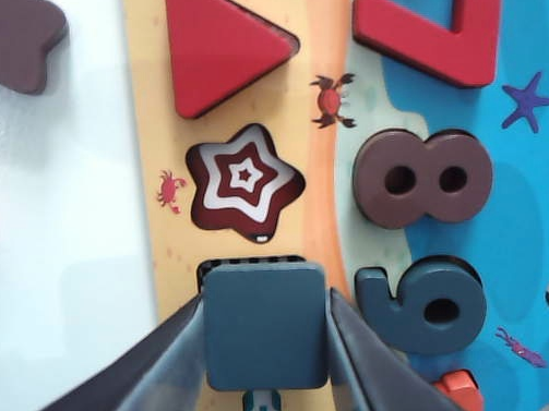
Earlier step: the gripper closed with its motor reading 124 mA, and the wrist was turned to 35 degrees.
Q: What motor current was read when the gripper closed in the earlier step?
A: 124 mA
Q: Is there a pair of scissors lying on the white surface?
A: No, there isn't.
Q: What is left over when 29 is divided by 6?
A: The remainder is 5, because 6 times 4 is 24.
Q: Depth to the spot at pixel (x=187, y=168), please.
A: Seen from the camera, the spot at pixel (x=187, y=168) lies at a depth of 0.149 meters.
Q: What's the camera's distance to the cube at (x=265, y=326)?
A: The cube at (x=265, y=326) appears at a camera distance of 0.113 meters.
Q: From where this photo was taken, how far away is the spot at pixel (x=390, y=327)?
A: Seen from the camera, the spot at pixel (x=390, y=327) lies at a depth of 0.151 meters.
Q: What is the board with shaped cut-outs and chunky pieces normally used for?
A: Playing and learning shapes and numbers
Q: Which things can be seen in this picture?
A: A colourful puzzle board with a red triangle, number pieces, an empty star-shaped slot and printed sea creatures, plus a dark blue block between gripper fingers and a brown piece on a white surface.
